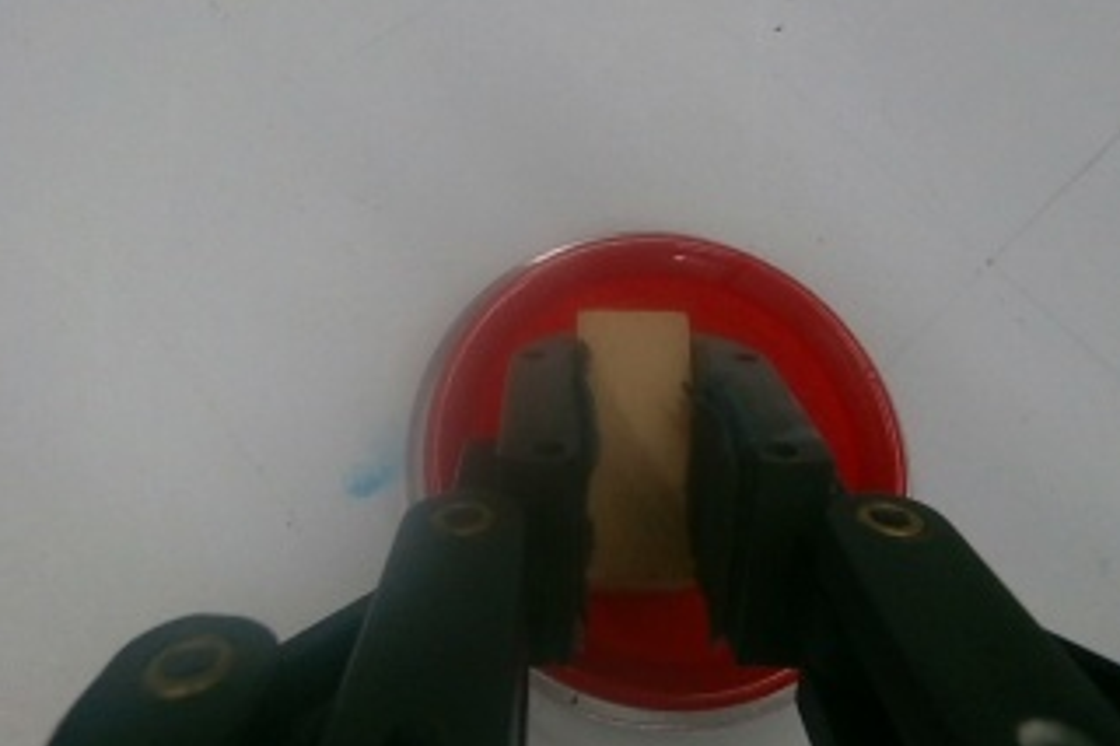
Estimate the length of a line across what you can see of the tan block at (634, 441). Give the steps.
Real size ≈ 3.7 cm
Endpoints: (633, 312), (637, 593)
Apparent size = √((637 - 633)² + (593 - 312)²) = 281 px
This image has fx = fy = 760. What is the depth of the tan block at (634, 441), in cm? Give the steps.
Depth = focal length · real size / apparent size = 760 · 3.7 / 281 = 10.0 cm
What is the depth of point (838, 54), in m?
0.17
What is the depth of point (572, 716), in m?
0.12
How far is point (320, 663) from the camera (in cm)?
6.6
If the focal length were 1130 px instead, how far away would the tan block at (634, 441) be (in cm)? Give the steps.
Depth = focal length · real size / apparent size = 1130 · 3.7 / 281 = 14.9 cm
